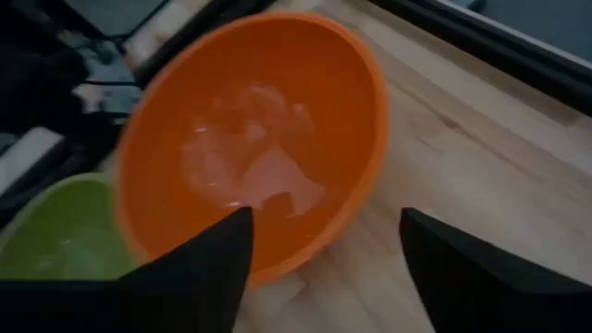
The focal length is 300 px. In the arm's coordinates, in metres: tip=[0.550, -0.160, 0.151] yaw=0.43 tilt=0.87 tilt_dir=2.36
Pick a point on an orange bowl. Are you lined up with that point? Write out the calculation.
Orange bowl: at (257, 129)
Where the gripper would land if it went straight down: (386, 268)
Error right in the picture ≈ -0.104 m
Error up in the picture ≈ 0.131 m
Picture right, in the arm's axes = (cos(yaw), sin(yaw)) = (cos(0.43), sin(0.43)) = (0.909, 0.417)
Picture up, in the arm's axes = (-sin(yaw), cos(yaw)) = (-0.417, 0.909)
Move = error right · picture right + error up · picture up = -0.104 · (0.909, 0.417) + 0.131 · (-0.417, 0.909) = (-0.149, 0.076) m
Target = tip + move = (0.550, -0.160) + (-0.149, 0.076) = (0.401, -0.084) m
Length of the move = √((-0.149)² + 0.076²) = 0.167 m
Lined up (within 0.02 m)? 0.167 ≥ 0.02, so no
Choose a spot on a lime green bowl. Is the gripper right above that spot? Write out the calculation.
Lime green bowl: at (62, 244)
Where the gripper would land if it went straight down: (386, 268)
Error right in the picture ≈ -0.354 m
Error up in the picture ≈ 0.034 m
Picture right, in the arm's axes = (cos(yaw), sin(yaw)) = (cos(0.43), sin(0.43)) = (0.909, 0.417)
Picture up, in the arm's axes = (-sin(yaw), cos(yaw)) = (-0.417, 0.909)
Move = error right · picture right + error up · picture up = -0.354 · (0.909, 0.417) + 0.034 · (-0.417, 0.909) = (-0.336, -0.117) m
Target = tip + move = (0.550, -0.160) + (-0.336, -0.117) = (0.214, -0.277) m
Length of the move = √((-0.336)² + (-0.117)²) = 0.356 m
Lined up (within 0.02 m)? 0.356 ≥ 0.02, so no
